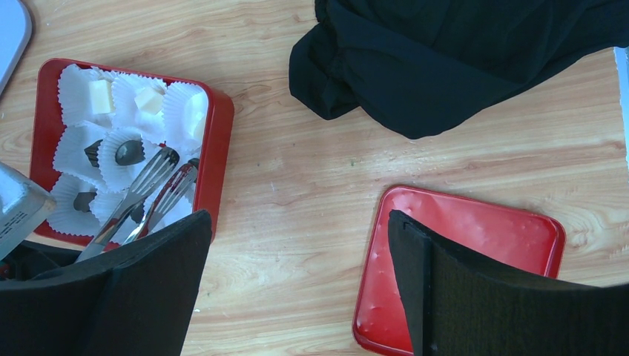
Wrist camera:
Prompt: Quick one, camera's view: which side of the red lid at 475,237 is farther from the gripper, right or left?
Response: Right

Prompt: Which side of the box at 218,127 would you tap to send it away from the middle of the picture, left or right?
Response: Right

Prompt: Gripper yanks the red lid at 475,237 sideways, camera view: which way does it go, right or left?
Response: Left

